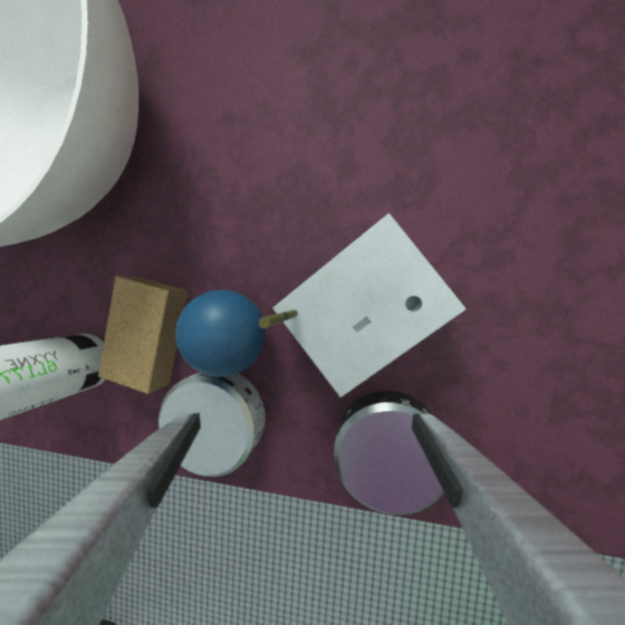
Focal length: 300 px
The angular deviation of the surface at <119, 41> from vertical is 15 degrees.
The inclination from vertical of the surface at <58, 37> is 48 degrees.
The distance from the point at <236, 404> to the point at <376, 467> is 4.5 in.
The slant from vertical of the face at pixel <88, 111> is 4 degrees.
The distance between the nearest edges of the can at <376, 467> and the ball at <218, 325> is 3.3 in.
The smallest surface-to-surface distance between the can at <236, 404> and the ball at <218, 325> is 0.2 in.
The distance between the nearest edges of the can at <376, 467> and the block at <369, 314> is 0.8 in.
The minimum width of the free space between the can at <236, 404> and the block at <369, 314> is 2.7 in.
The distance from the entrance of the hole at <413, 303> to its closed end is 0.7 in.
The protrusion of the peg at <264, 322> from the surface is 2.4 in.
